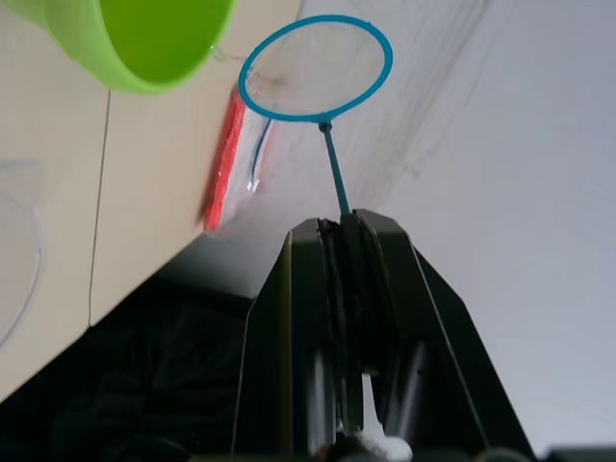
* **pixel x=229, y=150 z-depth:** 20 inches
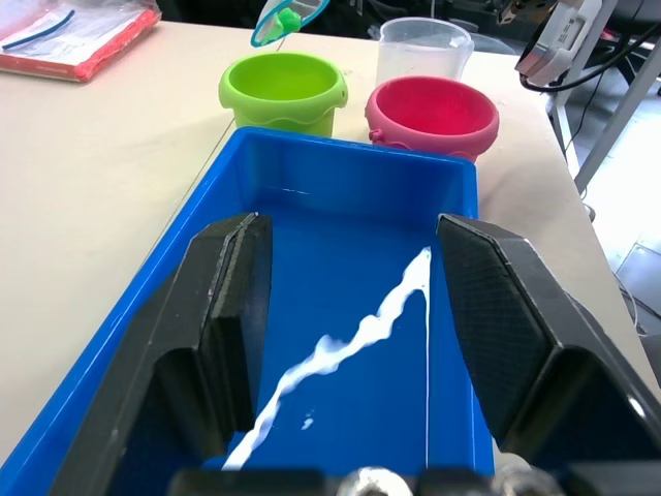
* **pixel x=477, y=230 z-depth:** 3 inches
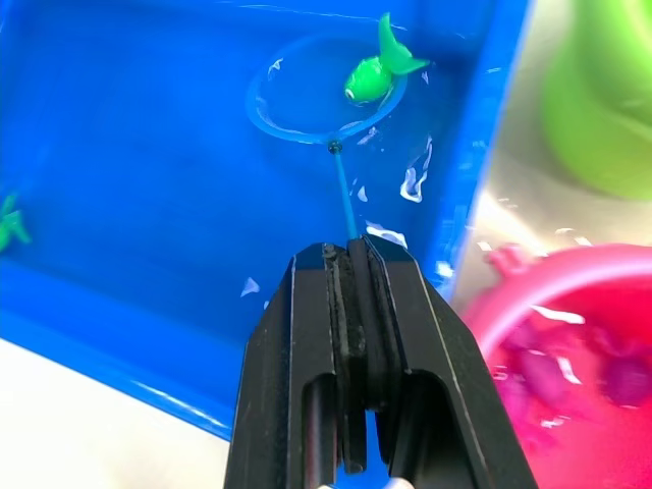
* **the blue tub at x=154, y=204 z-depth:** 8 inches
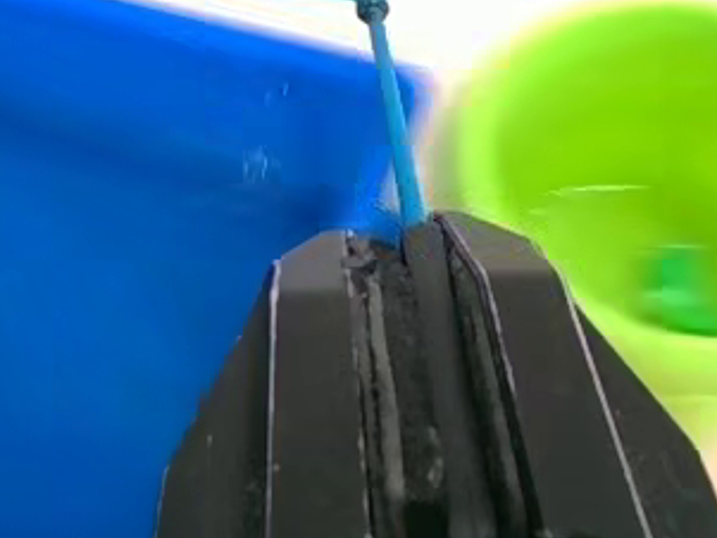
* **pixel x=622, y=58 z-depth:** 10 inches
